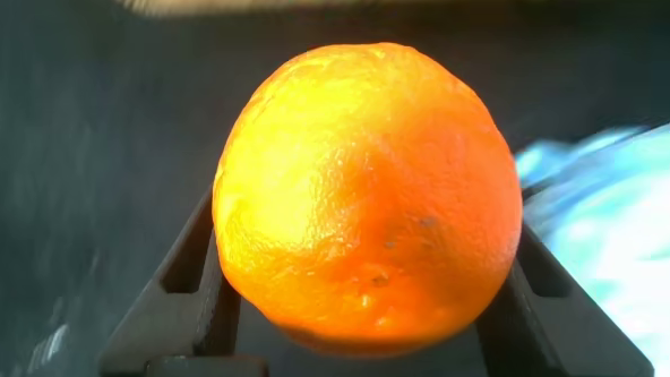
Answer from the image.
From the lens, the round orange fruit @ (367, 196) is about 6.2 centimetres away.
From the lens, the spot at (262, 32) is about 18.3 centimetres away.
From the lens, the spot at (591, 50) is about 19.6 centimetres away.
